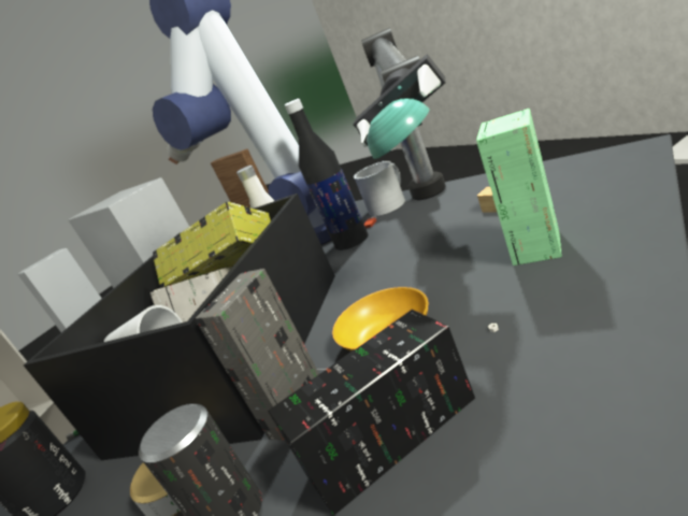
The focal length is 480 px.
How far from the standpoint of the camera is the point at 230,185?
9.404 feet

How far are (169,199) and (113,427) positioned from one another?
2.07 m

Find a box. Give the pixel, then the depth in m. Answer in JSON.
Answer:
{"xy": [257, 345], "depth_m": 0.514}

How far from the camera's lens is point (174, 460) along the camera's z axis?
0.41 metres

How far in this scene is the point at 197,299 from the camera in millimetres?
753

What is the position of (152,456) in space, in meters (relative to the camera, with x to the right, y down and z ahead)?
(-0.162, 0.168, 0.407)

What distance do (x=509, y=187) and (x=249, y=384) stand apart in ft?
1.33

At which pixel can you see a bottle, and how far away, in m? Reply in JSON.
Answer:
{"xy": [327, 184], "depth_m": 0.925}

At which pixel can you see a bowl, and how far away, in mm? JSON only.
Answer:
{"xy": [395, 125], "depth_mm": 552}

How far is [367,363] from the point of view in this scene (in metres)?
0.45

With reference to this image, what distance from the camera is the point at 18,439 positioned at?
21.93 inches

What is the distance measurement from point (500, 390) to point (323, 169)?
0.56 m

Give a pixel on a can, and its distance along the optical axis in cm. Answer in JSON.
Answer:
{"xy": [198, 466], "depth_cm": 41.6}

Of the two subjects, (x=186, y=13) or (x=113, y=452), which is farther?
(x=186, y=13)

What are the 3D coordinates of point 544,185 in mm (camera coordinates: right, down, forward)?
(256, -93, 616)

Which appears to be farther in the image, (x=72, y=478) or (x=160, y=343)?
(x=72, y=478)

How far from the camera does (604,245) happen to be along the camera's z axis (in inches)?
25.11

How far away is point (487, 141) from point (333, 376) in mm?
356

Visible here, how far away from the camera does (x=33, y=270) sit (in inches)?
90.14

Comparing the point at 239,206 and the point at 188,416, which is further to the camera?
the point at 239,206

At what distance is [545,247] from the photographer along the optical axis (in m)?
0.65
